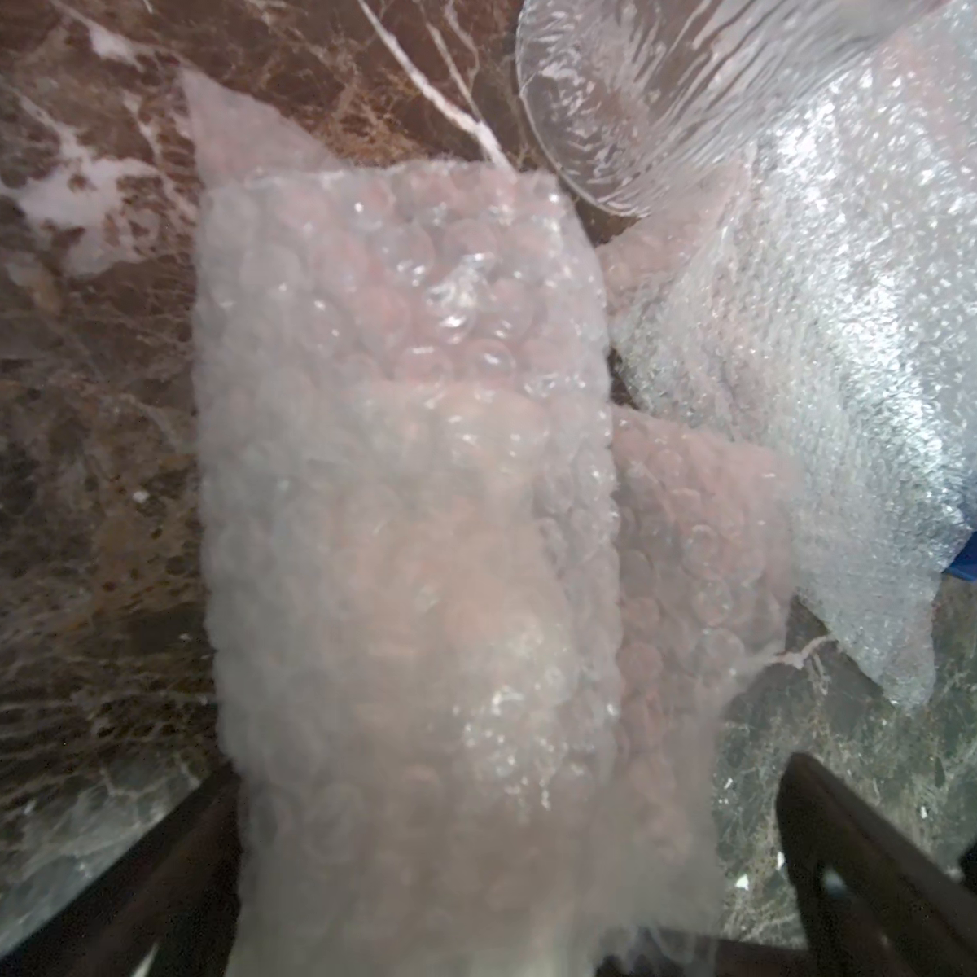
If the bubble-wrap roll seen at (408, 506) is towed to the right on screen, is it being pulled toward the bubble wrap roll seen at (869, 313)?
yes

Dragging both straight at the camera, does the bubble wrap roll seen at (869, 313) reach it before the bubble-wrap roll seen at (408, 506)?
no

In the camera's view, which way, right or left, should the bubble wrap roll seen at (869, 313) be pushed to move it away from the gripper?
right

If the two objects were slid sideways until they lined up along the camera's line of sight, which would be blocked from view, the bubble wrap roll seen at (869, 313) or the bubble-wrap roll seen at (408, 506)?
the bubble wrap roll

